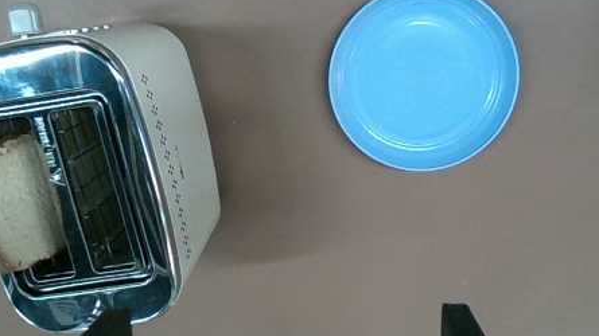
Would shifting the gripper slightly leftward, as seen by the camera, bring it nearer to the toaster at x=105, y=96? yes
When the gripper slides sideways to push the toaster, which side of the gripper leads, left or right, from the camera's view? left
